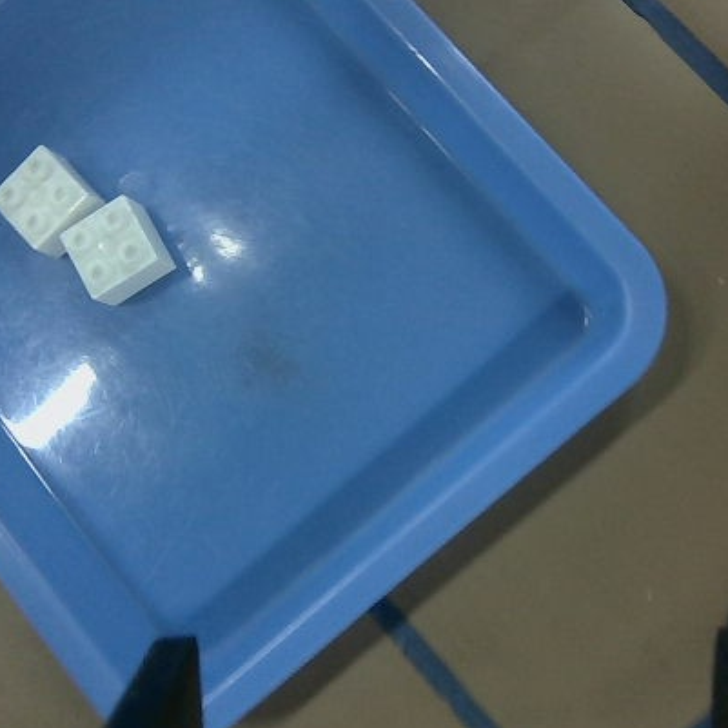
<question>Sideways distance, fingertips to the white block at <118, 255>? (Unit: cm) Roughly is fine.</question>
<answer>12 to the left</answer>
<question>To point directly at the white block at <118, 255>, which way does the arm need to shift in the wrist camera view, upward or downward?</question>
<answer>up</answer>
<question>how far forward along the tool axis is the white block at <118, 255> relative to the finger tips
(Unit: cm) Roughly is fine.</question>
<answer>19</answer>
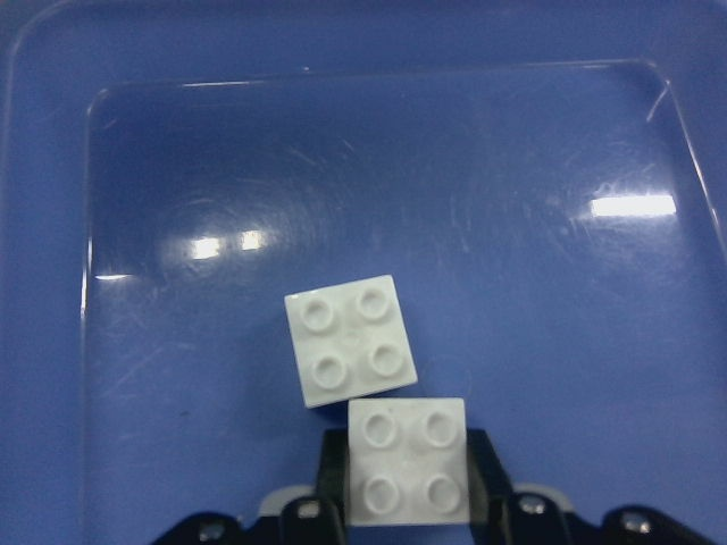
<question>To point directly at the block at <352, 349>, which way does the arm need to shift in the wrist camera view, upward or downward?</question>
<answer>up</answer>
